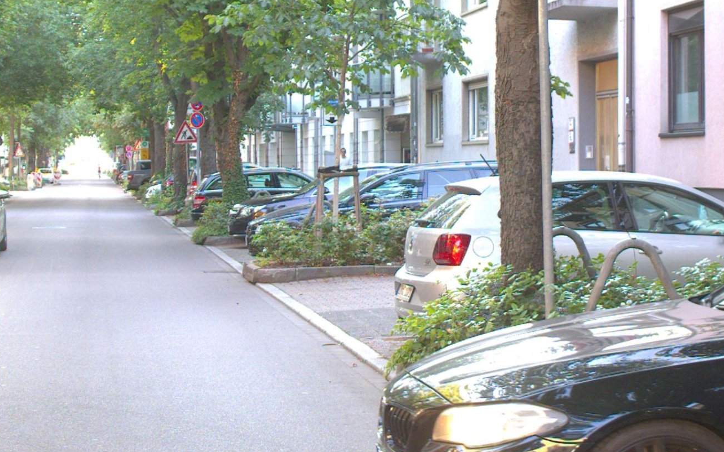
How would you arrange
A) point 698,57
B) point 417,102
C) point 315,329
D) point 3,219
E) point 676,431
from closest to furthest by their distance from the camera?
1. point 676,431
2. point 315,329
3. point 698,57
4. point 3,219
5. point 417,102

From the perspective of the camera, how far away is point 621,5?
31.9m

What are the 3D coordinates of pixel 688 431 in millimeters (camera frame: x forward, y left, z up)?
(6523, -1113, -698)

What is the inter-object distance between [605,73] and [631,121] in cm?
153

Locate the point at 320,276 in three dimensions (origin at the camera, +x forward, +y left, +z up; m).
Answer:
(24.98, 0.55, -0.66)

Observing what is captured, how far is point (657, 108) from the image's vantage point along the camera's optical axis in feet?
100

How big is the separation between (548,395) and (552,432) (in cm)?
13

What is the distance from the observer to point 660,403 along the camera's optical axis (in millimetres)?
6526

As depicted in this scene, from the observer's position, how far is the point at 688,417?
6441 millimetres

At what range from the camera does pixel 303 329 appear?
60.4 ft

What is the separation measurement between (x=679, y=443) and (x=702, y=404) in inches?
6.2

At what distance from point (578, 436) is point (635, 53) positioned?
25.7m

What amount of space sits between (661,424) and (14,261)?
81.6 feet

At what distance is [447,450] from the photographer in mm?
6791

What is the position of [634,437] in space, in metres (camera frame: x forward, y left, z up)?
(6.44, -0.92, -0.71)

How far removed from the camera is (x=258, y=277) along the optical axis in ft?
88.4

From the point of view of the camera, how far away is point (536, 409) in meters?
6.58

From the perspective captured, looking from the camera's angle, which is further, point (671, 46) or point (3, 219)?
point (3, 219)

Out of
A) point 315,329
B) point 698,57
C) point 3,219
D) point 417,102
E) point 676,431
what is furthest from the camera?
point 417,102

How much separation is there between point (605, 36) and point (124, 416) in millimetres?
23614

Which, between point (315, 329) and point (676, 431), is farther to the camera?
point (315, 329)

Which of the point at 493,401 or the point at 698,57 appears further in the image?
the point at 698,57

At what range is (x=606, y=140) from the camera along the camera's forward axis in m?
35.0
